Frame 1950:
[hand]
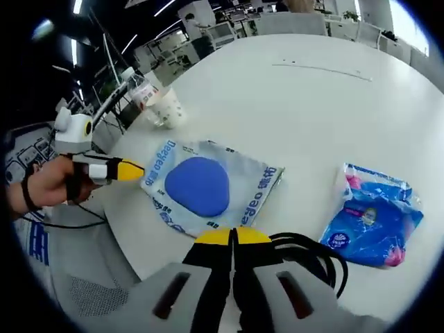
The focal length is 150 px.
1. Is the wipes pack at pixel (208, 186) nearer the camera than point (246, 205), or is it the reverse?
point (246, 205)
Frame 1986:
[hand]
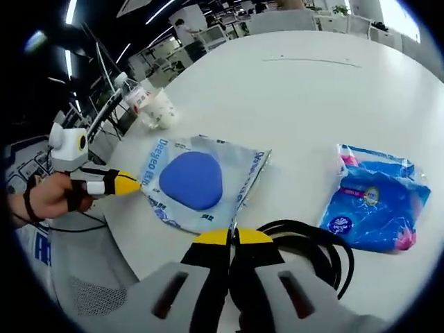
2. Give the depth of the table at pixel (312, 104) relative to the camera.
187 mm
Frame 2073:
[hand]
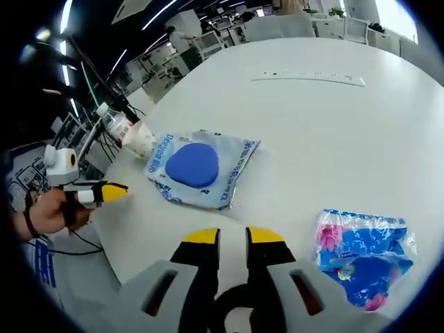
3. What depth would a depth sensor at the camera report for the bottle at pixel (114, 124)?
247 mm
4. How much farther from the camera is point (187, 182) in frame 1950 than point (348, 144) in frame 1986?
63 mm
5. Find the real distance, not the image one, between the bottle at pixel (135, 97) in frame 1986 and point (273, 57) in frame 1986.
387 mm
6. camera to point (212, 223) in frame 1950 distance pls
159 mm
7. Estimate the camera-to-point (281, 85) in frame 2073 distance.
281 mm
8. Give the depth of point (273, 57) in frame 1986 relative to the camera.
335 mm
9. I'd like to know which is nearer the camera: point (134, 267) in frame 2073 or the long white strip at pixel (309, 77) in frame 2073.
point (134, 267) in frame 2073
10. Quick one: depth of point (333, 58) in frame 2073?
289 mm
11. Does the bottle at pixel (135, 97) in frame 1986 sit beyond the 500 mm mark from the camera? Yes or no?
no
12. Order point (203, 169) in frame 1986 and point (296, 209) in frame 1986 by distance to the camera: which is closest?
point (296, 209) in frame 1986
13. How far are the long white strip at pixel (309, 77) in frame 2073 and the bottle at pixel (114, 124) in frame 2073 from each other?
457 mm
